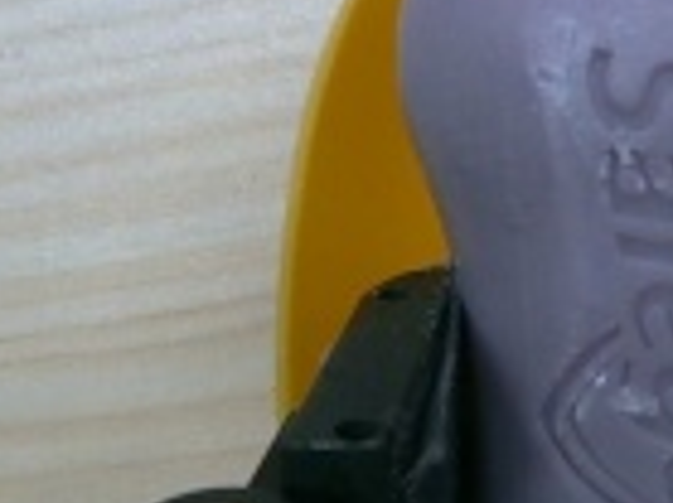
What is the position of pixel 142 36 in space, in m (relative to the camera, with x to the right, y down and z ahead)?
(-0.028, -0.033, 0.171)

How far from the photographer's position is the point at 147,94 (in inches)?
6.77

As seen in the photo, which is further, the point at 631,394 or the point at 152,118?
the point at 152,118

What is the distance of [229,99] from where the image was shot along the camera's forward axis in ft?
0.554

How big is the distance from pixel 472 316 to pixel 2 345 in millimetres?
111

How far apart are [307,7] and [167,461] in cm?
7.4

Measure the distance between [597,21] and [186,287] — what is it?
10.7 centimetres

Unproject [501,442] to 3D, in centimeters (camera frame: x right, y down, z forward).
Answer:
(1.4, 1.6, 8.7)

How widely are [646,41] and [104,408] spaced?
124mm

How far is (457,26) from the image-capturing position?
3.25 inches

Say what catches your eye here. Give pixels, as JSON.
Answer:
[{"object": "yellow oval soap dish", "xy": [370, 152]}]

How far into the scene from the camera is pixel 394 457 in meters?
0.072

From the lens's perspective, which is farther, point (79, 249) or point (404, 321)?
point (79, 249)

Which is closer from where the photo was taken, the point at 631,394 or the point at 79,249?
the point at 631,394

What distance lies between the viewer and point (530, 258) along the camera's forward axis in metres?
0.082

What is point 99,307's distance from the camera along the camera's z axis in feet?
0.580

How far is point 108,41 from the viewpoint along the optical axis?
0.173m

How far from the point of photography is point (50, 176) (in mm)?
177
